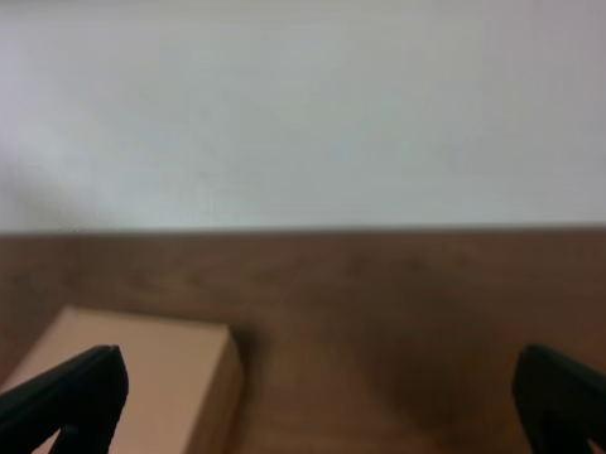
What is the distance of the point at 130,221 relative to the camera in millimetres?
710

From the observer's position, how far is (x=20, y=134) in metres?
0.608

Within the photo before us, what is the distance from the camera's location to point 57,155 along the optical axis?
2.065 ft

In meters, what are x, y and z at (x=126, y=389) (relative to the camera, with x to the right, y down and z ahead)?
(-0.042, 0.039, 0.100)

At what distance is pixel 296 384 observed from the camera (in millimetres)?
483

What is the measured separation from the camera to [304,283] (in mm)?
599

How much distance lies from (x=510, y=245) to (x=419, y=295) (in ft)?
0.599

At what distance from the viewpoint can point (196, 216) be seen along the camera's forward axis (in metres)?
0.689

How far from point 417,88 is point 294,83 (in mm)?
156

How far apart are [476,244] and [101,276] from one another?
58.5 cm

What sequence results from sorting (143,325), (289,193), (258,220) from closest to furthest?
(143,325), (289,193), (258,220)

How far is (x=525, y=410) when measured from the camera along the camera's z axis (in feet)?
0.292

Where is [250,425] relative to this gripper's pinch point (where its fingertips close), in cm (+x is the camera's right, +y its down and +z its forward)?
(-6.0, 18.4, 35.6)

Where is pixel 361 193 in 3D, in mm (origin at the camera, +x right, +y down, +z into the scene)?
(91, -52, 632)

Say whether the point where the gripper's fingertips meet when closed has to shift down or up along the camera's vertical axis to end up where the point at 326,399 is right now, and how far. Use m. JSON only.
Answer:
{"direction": "down", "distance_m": 0.161}

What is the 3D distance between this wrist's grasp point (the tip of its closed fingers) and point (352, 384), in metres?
0.413

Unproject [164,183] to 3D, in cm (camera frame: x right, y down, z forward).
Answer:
(-21.6, -6.8, 64.8)

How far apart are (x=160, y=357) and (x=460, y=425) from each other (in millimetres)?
320

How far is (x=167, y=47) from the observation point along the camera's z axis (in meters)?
0.505

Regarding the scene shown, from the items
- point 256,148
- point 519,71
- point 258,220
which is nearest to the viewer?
point 519,71

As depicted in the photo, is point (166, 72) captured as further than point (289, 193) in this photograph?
No

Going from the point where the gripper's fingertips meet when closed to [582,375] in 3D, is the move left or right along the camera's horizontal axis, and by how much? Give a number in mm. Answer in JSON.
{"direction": "right", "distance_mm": 48}

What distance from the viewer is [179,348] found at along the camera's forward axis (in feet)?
1.361

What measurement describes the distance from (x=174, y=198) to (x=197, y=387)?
0.362 metres

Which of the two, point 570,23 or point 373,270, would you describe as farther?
point 373,270

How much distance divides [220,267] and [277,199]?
138mm
